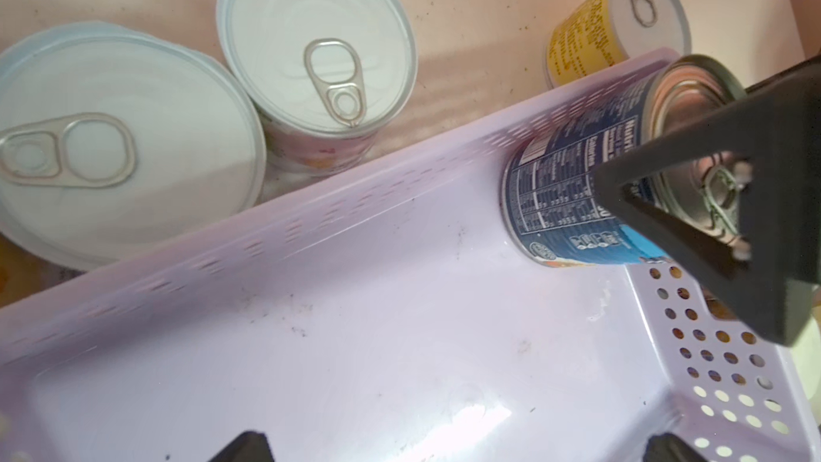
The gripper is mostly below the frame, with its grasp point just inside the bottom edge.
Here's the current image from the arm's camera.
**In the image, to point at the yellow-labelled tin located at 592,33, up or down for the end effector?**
up

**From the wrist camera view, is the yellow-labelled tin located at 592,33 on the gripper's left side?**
no

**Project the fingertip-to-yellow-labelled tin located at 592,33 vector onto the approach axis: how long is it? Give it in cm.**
20.8

